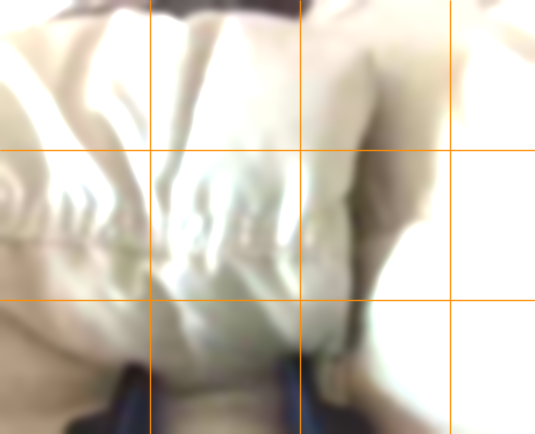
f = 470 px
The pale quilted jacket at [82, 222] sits 9 centimetres from the camera.
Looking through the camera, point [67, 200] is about 9 centimetres away.
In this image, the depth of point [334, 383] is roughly 11 centimetres.
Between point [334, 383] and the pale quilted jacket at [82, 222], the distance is 7 centimetres.
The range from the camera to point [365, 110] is 11 centimetres.
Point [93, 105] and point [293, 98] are 4 centimetres apart.
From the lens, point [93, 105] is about 10 centimetres away.
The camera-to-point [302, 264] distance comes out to 10 centimetres.
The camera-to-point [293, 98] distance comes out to 10 centimetres.
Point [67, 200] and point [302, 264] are 5 centimetres apart.
